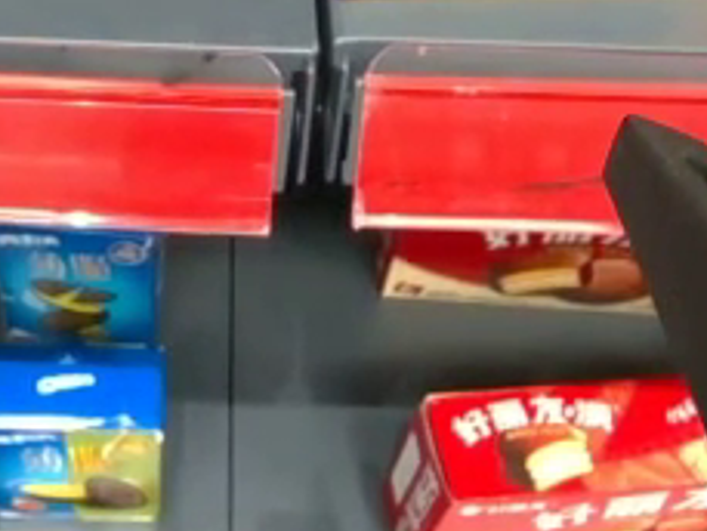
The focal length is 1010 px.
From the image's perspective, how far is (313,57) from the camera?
0.27 metres

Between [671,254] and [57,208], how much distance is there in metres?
0.20

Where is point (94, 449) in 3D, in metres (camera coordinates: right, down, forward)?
(-0.133, 0.094, 0.510)

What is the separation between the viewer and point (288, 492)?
62.9cm

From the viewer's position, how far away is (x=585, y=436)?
1.801 ft

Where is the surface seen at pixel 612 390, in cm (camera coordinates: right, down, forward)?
(13.0, 6.3, 56.6)

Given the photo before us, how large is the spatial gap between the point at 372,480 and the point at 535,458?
13.4 cm

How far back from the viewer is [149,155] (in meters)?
0.27

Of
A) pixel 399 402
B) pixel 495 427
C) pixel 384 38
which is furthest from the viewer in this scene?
pixel 399 402

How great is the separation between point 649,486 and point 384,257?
0.22 metres

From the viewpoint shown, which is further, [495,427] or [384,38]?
[495,427]

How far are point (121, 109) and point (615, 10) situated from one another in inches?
5.21

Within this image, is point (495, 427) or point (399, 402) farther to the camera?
point (399, 402)

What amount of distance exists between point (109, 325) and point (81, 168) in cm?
35.1

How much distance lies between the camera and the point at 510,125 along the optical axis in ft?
0.92

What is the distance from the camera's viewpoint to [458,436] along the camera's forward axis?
0.54 metres

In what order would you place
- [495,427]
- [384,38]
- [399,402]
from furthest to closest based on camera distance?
1. [399,402]
2. [495,427]
3. [384,38]

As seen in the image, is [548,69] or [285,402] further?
[285,402]

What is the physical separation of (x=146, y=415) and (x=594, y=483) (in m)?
0.22

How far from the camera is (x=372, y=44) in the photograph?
27.3cm

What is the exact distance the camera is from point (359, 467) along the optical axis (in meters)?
0.65

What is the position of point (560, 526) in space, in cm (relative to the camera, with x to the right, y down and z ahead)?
(10.3, 13.4, 56.7)

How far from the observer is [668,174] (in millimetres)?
119
